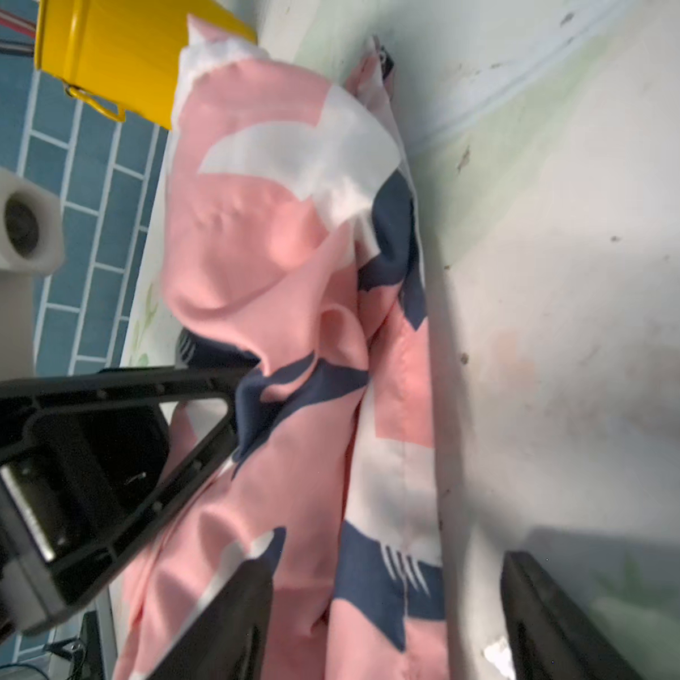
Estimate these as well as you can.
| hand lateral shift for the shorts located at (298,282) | left by 22 millimeters |
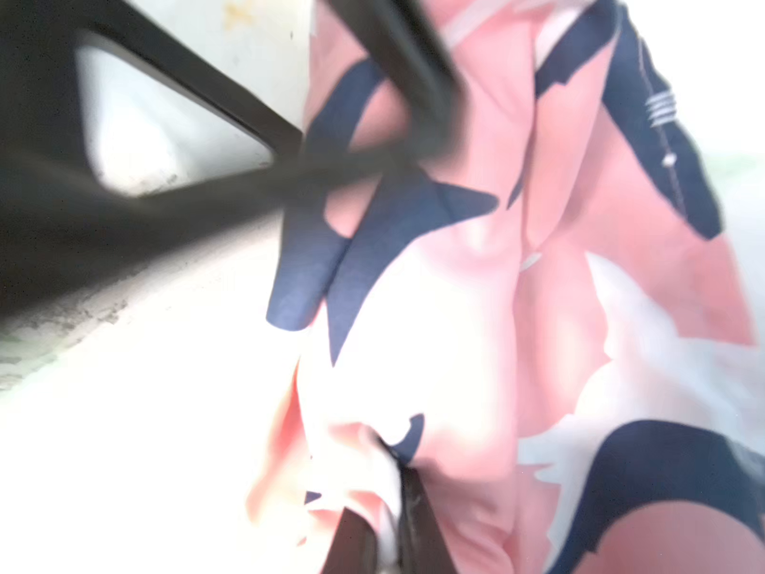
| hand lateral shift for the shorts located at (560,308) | right by 61 millimeters |
